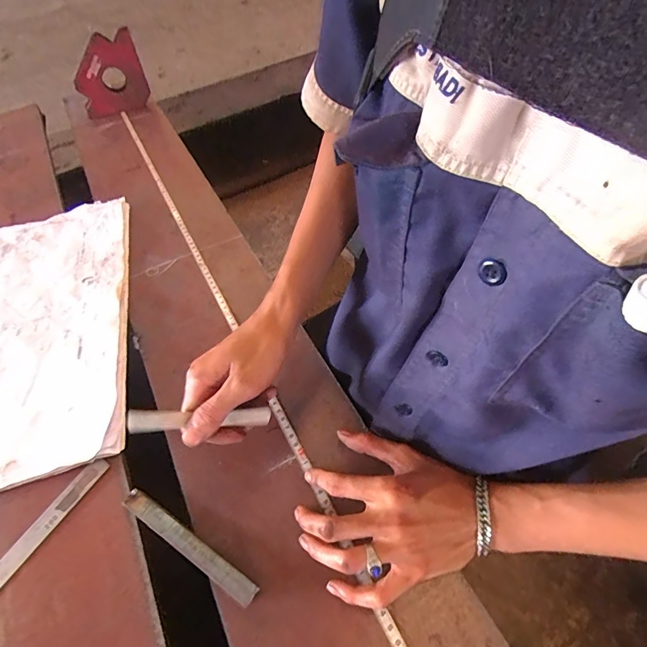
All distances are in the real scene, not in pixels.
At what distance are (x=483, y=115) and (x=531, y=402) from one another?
0.169 metres

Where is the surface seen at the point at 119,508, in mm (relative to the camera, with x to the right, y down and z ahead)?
(-185, 168, 359)

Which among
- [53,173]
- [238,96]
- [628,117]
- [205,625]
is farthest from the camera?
[238,96]

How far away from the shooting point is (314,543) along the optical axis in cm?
31.2

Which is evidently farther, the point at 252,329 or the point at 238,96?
the point at 238,96

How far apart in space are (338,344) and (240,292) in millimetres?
160

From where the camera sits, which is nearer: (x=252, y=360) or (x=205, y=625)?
(x=252, y=360)

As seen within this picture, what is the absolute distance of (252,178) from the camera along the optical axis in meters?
2.020

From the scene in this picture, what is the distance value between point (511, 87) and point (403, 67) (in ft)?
0.241

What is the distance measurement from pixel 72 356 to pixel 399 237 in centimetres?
40.8

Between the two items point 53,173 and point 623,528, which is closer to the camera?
point 623,528

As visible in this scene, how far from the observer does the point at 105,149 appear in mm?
738

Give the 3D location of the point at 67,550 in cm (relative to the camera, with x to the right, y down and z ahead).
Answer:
(-22.0, 19.5, 34.2)

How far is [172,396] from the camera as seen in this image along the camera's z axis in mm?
426

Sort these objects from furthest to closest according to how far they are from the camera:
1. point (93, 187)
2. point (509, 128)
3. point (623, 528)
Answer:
point (93, 187) → point (623, 528) → point (509, 128)

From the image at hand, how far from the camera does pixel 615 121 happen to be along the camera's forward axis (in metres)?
0.128

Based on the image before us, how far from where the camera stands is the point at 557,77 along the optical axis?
0.440ft

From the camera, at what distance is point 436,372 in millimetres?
280

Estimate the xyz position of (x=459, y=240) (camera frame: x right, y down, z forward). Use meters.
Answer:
(0.071, -0.043, 0.208)

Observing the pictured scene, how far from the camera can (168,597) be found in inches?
15.95

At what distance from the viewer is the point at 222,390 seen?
1.032 ft

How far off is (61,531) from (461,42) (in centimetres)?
45.3

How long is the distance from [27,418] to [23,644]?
0.647 feet
